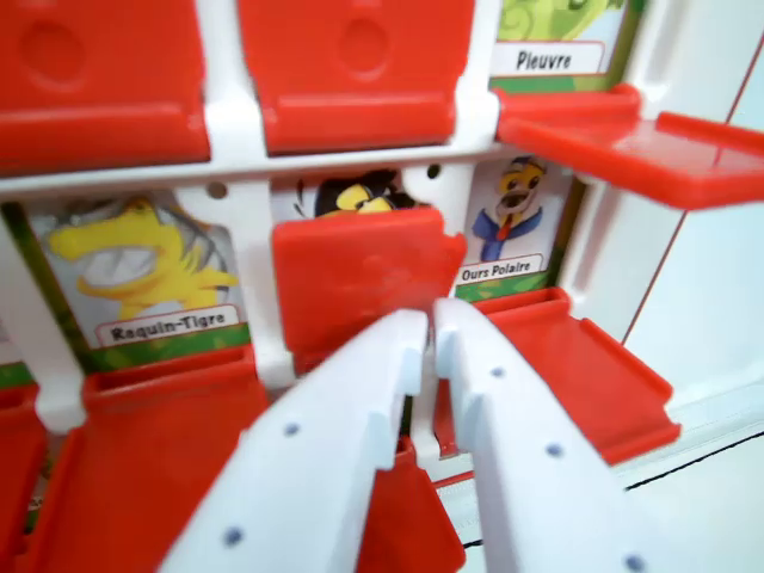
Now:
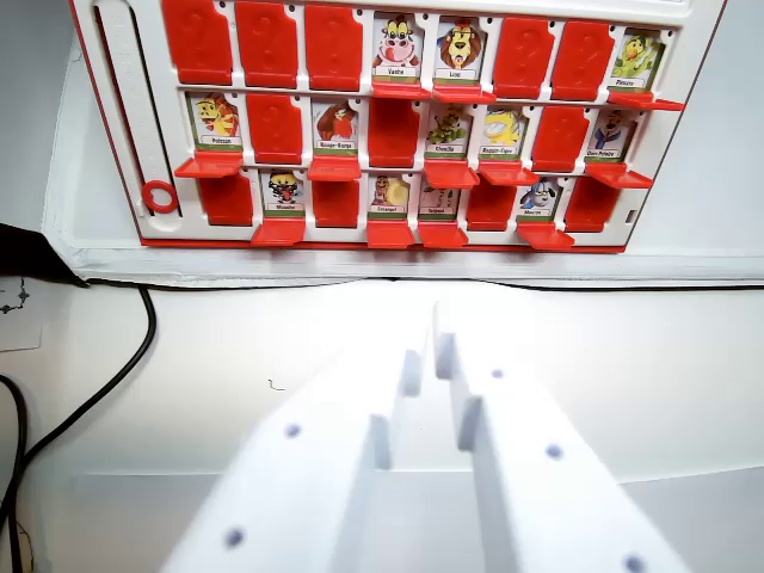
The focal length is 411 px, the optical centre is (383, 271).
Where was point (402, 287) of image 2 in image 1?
out of view
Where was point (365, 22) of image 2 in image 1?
out of view
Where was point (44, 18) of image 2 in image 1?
out of view
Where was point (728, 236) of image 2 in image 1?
[746, 349]
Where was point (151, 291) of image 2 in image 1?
out of view
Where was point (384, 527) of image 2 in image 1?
out of view
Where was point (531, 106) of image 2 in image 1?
[217, 183]
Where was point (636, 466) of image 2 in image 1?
out of view
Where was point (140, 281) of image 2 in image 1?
out of view
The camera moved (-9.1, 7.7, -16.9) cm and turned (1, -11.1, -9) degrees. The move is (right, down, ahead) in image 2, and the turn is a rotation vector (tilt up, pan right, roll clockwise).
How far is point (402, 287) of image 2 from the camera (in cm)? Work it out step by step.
Same point in image 1: out of view, so can't triangulate
Depth by eye: about 28.4 cm
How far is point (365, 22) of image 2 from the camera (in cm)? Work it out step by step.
Same point in image 1: out of view, so can't triangulate
Depth by eye: about 19.9 cm
